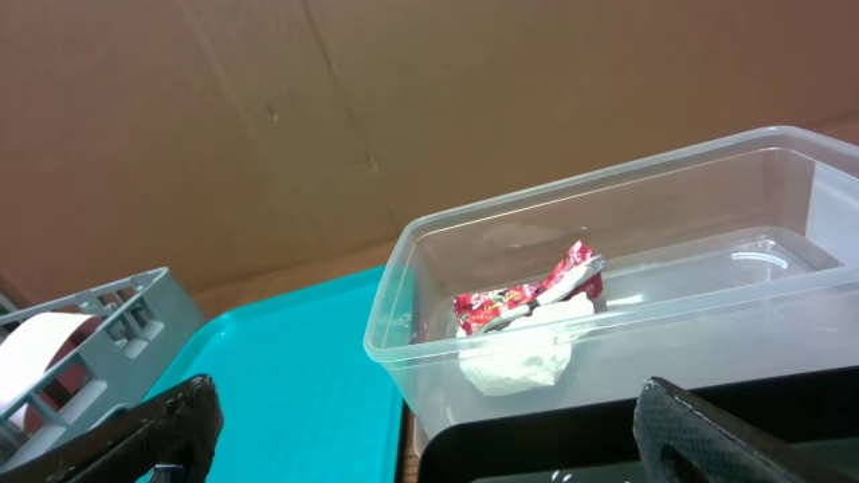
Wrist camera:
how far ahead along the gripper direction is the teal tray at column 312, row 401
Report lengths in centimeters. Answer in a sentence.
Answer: Looking down the gripper's axis, the fingertips are behind the teal tray at column 312, row 401 by 22.2 centimeters.
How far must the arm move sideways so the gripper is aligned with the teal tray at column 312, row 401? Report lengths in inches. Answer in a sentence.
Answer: Taken left-right from the claw, the teal tray at column 312, row 401 is located 4.1 inches to the left.
